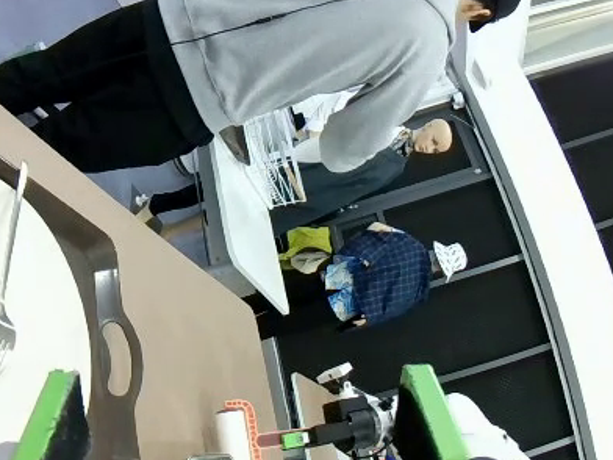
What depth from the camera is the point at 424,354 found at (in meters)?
4.125

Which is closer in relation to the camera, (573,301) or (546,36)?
(573,301)

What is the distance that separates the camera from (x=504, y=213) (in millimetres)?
4175

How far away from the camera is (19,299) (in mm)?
444

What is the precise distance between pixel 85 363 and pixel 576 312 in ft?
12.183

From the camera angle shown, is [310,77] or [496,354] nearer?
[310,77]

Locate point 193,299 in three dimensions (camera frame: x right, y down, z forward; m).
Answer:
(-0.187, 0.116, 0.926)

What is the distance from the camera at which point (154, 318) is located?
2.467ft

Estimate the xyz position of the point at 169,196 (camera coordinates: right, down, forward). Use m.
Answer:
(-0.801, -0.198, 3.272)

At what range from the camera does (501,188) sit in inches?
163.56

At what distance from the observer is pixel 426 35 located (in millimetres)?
1082

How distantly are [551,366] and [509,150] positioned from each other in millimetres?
1592

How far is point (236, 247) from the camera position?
4.676ft

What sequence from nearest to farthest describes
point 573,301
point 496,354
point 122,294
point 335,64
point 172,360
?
point 122,294 → point 172,360 → point 335,64 → point 573,301 → point 496,354

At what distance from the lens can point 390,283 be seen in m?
3.224

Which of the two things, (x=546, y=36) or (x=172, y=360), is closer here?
(x=172, y=360)

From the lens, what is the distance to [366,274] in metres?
3.232

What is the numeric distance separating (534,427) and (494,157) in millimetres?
2004

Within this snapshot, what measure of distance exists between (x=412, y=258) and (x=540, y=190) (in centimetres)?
132.7

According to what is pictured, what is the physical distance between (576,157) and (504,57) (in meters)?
0.926

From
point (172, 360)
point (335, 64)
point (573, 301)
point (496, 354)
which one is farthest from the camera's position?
point (496, 354)

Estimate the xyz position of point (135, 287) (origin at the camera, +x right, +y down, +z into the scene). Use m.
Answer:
(-0.224, 0.076, 0.721)

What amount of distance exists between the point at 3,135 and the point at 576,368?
3.772 metres
